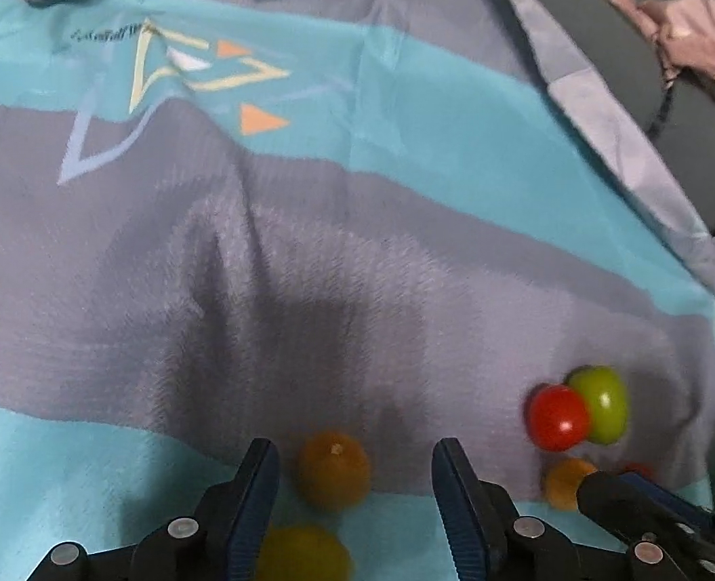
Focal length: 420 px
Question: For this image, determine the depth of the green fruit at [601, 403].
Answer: 176 mm

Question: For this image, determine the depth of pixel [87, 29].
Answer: 241 mm

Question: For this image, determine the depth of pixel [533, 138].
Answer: 364 mm

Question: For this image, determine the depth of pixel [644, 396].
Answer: 205 mm

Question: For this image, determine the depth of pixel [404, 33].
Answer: 359 mm

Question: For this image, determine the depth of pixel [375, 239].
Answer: 174 mm

